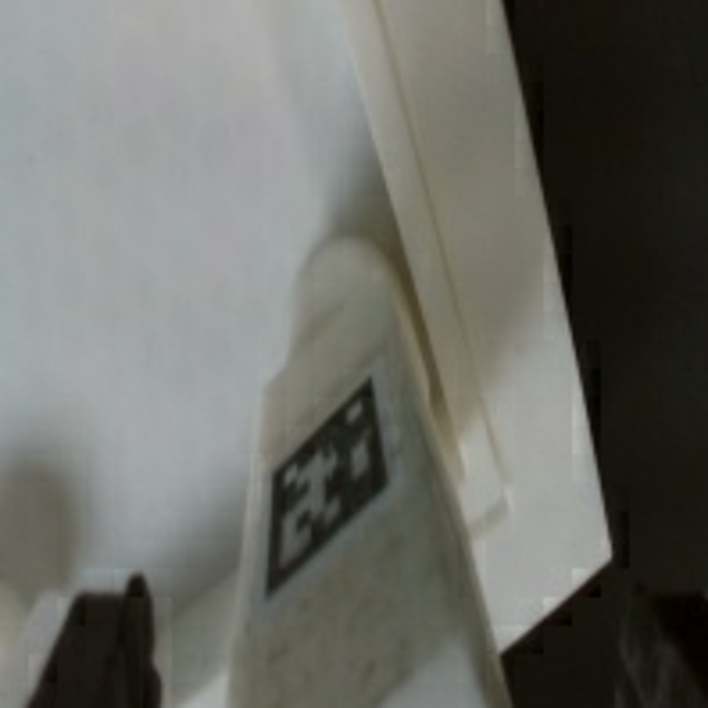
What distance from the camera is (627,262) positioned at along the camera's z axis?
15.1 centimetres

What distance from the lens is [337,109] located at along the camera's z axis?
0.133 metres

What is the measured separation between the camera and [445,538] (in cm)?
6.9

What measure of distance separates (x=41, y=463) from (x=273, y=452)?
3.12 inches

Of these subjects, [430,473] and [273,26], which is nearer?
[430,473]

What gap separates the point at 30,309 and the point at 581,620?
0.161 m

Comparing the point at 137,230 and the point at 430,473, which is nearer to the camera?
the point at 430,473

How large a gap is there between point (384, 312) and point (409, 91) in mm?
25

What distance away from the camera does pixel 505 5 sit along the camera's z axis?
134 millimetres

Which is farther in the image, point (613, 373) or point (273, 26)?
point (613, 373)

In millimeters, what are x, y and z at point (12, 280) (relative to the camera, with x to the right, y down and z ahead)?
(-82, -10, 136)

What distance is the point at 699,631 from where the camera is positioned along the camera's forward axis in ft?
0.253

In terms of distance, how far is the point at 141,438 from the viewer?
14.7 centimetres

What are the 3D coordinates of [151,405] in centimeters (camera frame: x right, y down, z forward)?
(-5.2, 0.7, 14.5)

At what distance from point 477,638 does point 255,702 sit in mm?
27

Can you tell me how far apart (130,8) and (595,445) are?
13.7 centimetres

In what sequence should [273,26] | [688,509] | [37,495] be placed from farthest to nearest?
1. [688,509]
2. [37,495]
3. [273,26]

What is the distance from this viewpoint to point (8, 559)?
15.1cm

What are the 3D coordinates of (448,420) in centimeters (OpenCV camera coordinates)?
(2.1, 0.8, 12.5)

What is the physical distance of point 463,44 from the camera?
0.107m

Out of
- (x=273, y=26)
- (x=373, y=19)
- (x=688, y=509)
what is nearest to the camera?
(x=373, y=19)

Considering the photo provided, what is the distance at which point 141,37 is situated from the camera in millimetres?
126

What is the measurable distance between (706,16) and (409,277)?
0.266 feet
